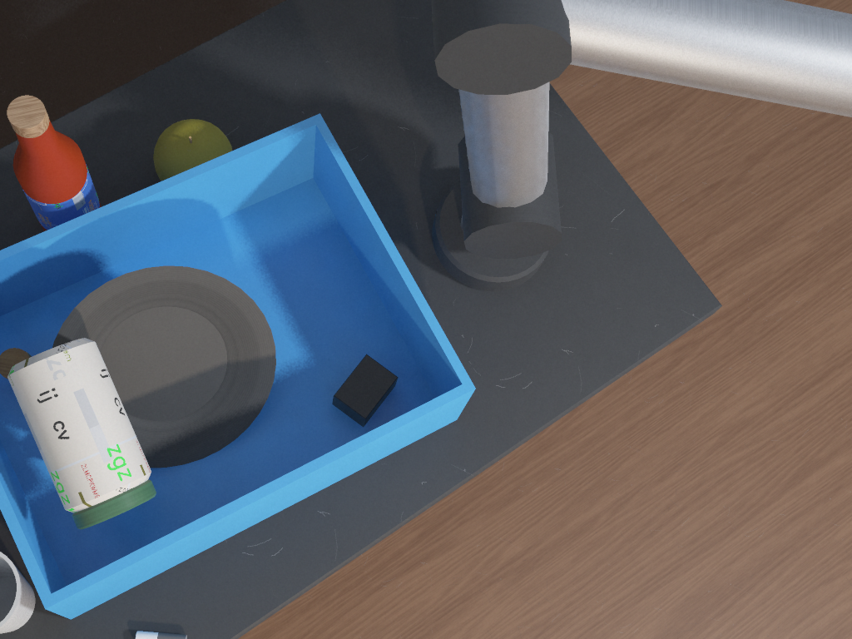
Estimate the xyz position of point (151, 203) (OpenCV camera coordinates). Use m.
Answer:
(-0.251, -0.106, 1.067)

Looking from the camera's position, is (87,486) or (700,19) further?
(87,486)

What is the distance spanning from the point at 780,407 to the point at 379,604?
81.6 centimetres

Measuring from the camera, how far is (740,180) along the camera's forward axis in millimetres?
2276

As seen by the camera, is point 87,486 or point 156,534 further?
point 156,534

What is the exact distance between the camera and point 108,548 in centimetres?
106.5

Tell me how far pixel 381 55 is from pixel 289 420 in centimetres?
41.6

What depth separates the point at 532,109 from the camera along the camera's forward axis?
2.911 feet

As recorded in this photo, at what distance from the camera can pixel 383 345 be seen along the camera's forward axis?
3.790 feet

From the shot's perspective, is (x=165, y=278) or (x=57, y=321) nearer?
(x=165, y=278)

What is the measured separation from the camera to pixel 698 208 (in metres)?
2.25

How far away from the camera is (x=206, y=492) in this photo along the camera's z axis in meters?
1.09

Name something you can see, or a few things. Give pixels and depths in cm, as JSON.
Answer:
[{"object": "block", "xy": [364, 390], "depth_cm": 110.3}, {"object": "bottle", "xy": [49, 166], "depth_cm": 99.9}]

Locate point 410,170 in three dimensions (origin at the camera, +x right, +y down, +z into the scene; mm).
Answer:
(-16, -156, 1222)

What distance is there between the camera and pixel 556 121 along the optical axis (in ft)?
4.13

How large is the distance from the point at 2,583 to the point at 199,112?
504mm

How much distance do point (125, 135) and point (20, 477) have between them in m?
0.36

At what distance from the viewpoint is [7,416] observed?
109.2cm
